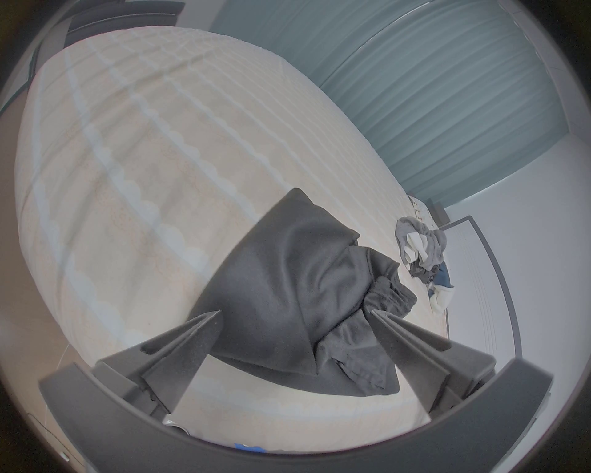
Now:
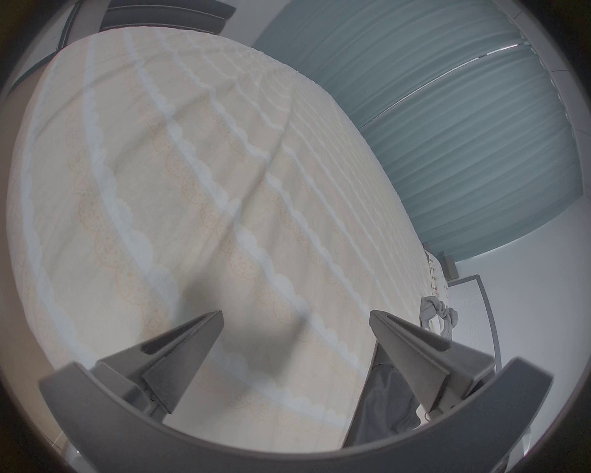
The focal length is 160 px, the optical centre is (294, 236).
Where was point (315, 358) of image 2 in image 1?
[161, 156]
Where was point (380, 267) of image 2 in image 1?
[301, 145]
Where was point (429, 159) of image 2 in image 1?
[397, 103]
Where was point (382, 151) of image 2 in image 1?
[348, 102]
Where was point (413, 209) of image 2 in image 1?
[391, 156]
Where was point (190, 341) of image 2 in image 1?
on the gripper
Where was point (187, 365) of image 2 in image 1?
on the gripper
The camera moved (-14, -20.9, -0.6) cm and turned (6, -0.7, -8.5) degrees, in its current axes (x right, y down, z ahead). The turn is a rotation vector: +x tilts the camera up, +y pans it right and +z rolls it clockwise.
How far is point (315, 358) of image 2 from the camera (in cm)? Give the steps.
Same point in image 1: (161, 156)
Lens distortion: too large to triangulate
Depth ≈ 13.6 cm
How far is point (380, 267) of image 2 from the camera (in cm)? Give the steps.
Same point in image 1: (301, 145)
Lens distortion: too large to triangulate
Depth ≈ 31.1 cm
